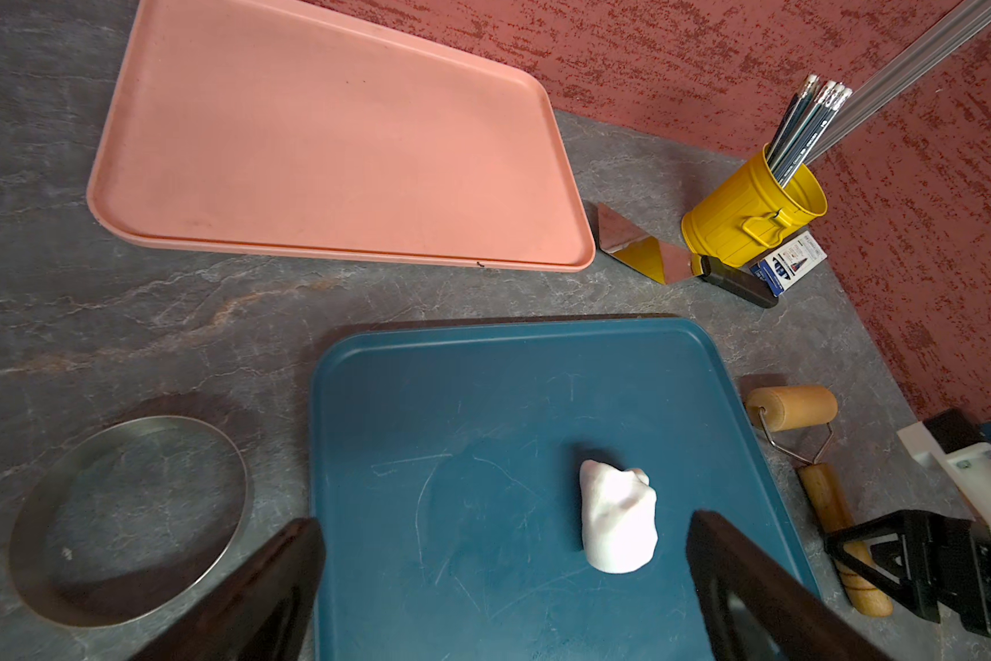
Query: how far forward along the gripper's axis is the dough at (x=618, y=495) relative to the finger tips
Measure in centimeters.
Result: Still 11.0 cm.
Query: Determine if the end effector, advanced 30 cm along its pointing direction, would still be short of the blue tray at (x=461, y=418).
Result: no
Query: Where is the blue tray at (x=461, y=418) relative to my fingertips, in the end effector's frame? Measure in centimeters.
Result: It's 3.1 cm to the left, 9.6 cm down and 15.0 cm forward.
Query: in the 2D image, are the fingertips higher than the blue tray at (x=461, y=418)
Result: No.
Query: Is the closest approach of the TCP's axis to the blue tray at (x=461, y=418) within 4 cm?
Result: no
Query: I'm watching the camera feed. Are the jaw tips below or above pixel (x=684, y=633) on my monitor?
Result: In the shot, the jaw tips are above pixel (x=684, y=633).
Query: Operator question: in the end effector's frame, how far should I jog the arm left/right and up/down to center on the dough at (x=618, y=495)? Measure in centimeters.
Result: Aligning the claw with the dough at (x=618, y=495) in the gripper's own frame takes 7.3 cm to the right and 12.1 cm down.
